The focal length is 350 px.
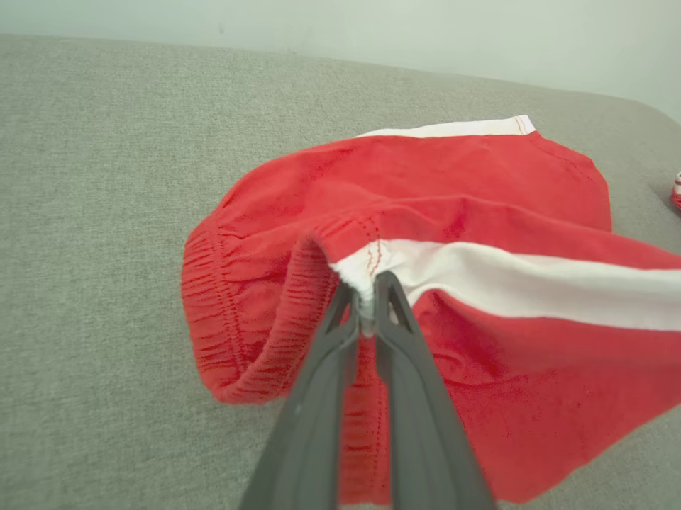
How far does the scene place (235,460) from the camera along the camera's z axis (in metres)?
0.135

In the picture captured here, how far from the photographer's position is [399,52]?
1.595 ft

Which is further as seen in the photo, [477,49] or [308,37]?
[477,49]

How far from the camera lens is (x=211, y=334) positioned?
130mm

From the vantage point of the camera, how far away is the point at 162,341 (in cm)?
14.8

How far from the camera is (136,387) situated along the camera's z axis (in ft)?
0.453

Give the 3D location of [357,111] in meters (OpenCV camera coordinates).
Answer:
(0.013, -0.108, 0.256)

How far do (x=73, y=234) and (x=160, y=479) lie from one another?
113mm

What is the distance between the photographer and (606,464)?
0.169 meters

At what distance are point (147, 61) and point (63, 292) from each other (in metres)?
0.180

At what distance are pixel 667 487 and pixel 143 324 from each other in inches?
11.18

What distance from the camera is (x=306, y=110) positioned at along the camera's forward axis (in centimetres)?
24.3

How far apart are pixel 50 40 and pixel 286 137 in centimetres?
18.9

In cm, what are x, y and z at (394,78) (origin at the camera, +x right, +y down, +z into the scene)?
(4.8, -16.2, 30.8)

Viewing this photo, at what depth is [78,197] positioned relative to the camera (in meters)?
0.172

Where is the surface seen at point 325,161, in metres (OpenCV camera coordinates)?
(-0.008, -0.050, 0.183)

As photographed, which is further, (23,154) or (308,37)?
(308,37)

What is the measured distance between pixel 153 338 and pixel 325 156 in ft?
0.382

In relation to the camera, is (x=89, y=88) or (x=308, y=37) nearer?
(x=89, y=88)

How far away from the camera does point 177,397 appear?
14.0 centimetres

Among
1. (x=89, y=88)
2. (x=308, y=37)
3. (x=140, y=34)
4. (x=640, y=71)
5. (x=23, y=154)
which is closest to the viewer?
(x=23, y=154)

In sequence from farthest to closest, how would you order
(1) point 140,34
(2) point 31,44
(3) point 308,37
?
(3) point 308,37 → (1) point 140,34 → (2) point 31,44

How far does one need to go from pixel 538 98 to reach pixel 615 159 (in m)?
0.104
